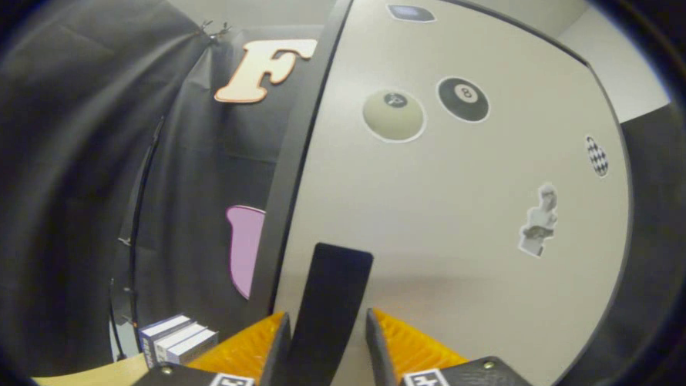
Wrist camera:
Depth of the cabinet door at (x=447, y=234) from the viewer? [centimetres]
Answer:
Somewhere near 14.7 cm.
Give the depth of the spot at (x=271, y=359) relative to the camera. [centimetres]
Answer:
I'd estimate 7.6 cm.
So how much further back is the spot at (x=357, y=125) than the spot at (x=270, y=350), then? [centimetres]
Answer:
That's about 8.2 cm.
